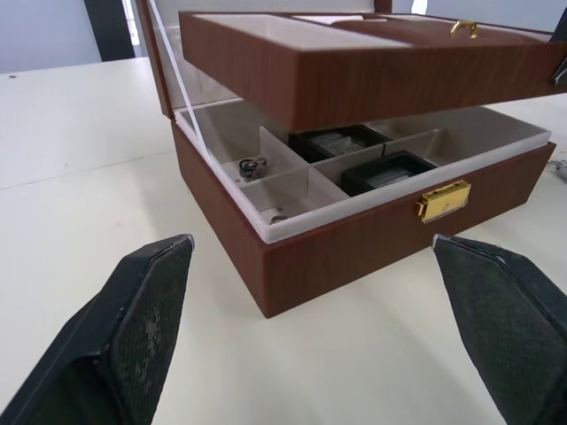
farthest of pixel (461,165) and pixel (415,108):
pixel (461,165)
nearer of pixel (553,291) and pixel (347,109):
pixel (553,291)
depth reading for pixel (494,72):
16.1cm
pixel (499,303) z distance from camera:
7.1cm
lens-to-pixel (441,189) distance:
19.6cm
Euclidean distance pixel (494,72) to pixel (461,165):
5.4cm
